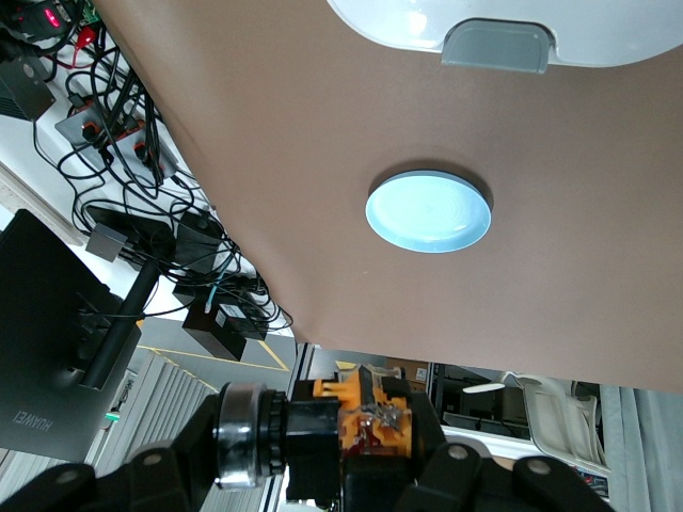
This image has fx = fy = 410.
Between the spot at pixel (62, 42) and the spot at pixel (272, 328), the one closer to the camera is the spot at pixel (62, 42).
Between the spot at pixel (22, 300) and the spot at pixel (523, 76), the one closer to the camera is the spot at pixel (523, 76).
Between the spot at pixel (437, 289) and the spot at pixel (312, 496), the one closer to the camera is the spot at pixel (312, 496).
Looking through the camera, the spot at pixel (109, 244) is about 85.2 cm away.
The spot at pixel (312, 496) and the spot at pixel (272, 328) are 103.4 cm apart.
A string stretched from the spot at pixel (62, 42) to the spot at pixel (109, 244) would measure 46.8 cm.
